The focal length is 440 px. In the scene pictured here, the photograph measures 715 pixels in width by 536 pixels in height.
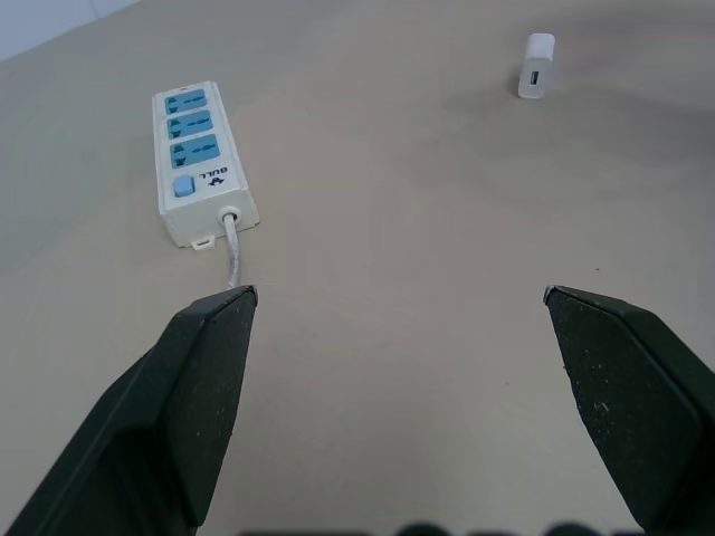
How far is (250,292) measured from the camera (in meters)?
0.10

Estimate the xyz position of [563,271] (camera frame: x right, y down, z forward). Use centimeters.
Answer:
(11.5, 0.1, 24.6)

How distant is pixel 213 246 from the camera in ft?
0.94

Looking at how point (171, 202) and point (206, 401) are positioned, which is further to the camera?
point (171, 202)

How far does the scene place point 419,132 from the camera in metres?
0.35

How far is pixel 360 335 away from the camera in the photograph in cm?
23.2

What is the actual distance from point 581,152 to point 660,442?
0.30 meters

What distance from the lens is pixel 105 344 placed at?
0.25 meters

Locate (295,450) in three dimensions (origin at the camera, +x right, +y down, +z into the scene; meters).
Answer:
(-0.027, 0.078, 0.191)

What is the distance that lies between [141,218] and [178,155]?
0.193ft

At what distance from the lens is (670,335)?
0.07m

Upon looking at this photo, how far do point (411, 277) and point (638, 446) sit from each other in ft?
0.61

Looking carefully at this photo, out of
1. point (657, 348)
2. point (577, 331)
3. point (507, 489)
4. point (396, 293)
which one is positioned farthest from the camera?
point (396, 293)

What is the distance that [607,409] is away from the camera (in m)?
0.08

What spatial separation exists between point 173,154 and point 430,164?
0.582 feet

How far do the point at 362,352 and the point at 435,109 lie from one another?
235 mm

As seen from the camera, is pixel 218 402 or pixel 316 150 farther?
pixel 316 150

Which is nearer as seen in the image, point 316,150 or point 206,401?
point 206,401

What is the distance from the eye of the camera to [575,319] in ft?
0.29

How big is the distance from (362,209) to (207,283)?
0.11m

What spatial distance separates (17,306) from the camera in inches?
10.80

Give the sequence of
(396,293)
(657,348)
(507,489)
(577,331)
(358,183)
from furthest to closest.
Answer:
(358,183) > (396,293) > (507,489) > (577,331) > (657,348)

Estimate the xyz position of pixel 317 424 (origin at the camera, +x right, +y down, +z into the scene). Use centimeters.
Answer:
(-1.8, 7.0, 19.8)
